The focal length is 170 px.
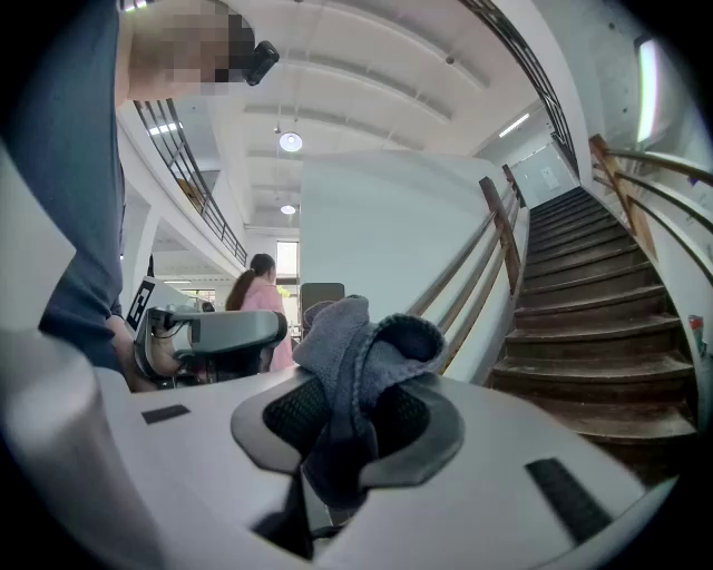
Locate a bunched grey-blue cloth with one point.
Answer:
[357,346]

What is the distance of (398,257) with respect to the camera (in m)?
0.906

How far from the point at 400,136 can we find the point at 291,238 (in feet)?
15.261

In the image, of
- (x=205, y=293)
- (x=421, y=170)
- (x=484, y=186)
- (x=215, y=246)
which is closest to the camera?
(x=421, y=170)

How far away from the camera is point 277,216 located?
18.637 ft

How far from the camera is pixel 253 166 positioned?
3.949 metres

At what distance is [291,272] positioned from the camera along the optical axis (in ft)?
17.541

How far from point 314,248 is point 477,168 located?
248.0 centimetres

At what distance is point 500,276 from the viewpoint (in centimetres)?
136.6

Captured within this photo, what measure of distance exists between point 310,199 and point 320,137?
4423mm

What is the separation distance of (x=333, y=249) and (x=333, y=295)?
0.264 metres

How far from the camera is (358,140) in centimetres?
372.9

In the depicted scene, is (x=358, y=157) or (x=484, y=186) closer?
(x=358, y=157)

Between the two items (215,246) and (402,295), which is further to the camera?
(215,246)

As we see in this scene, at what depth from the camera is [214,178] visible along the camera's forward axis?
9.812ft

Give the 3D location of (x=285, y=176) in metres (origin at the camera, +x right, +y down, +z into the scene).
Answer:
(-2.177, -3.273, 4.472)

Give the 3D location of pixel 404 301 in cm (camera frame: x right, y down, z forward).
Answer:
(25.9, 10.0, 87.3)

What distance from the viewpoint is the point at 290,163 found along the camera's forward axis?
4.049 metres
